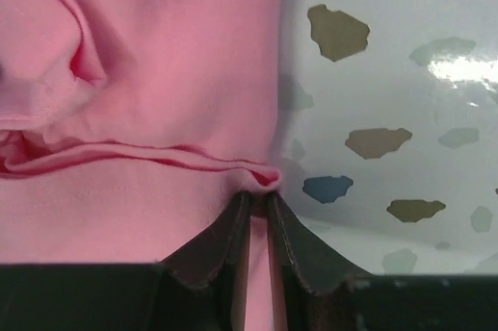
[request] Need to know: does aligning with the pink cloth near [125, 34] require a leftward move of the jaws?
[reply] Yes
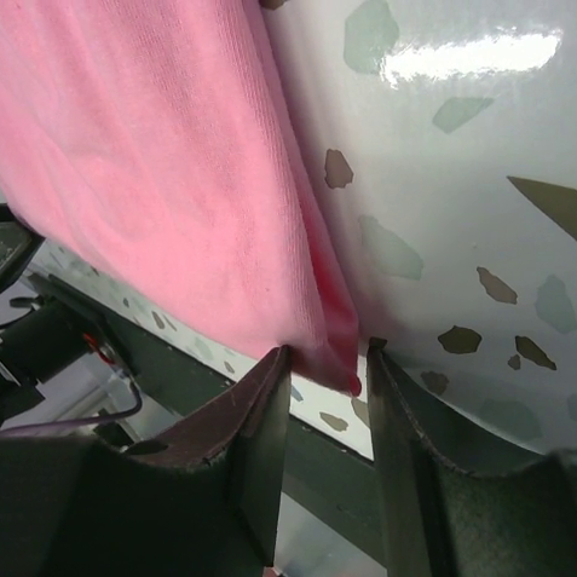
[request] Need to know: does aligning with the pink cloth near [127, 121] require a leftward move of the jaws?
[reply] Yes
